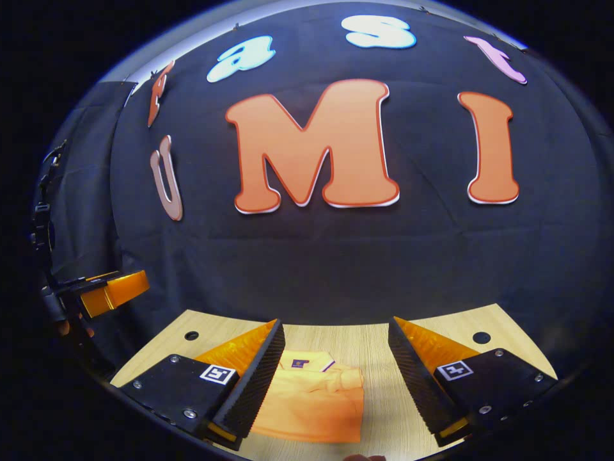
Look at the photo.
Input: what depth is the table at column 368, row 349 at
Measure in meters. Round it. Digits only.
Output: 0.41
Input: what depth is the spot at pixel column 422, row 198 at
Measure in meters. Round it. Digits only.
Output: 0.36
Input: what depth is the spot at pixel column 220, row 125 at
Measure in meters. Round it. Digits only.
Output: 0.40
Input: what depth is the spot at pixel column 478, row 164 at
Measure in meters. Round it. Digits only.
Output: 0.29
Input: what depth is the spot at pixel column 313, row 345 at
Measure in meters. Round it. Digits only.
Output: 0.46
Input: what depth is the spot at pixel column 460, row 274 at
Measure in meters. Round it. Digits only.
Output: 0.39
